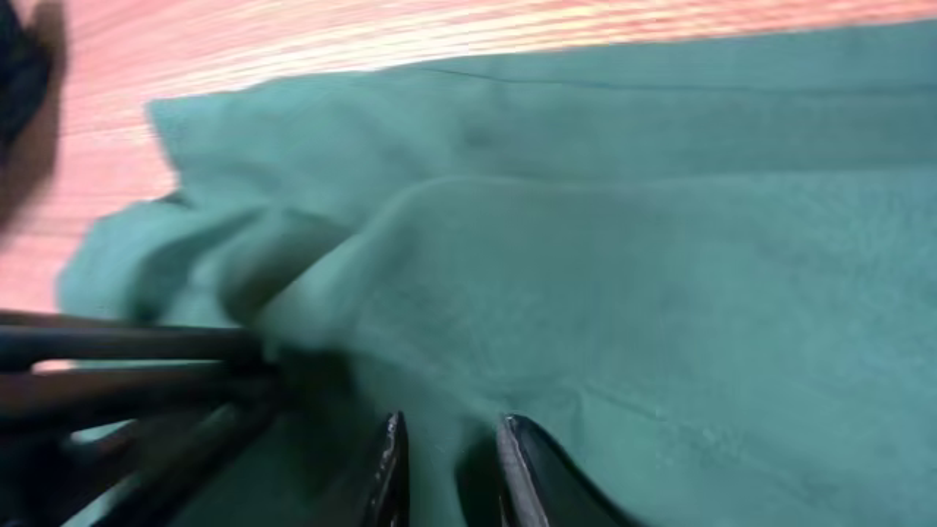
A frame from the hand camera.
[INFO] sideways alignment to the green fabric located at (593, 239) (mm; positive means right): 32
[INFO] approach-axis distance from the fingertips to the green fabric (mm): 39
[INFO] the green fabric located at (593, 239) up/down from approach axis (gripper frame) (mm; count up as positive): 27
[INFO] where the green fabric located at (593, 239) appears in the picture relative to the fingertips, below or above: above
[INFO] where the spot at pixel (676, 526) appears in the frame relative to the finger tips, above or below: below
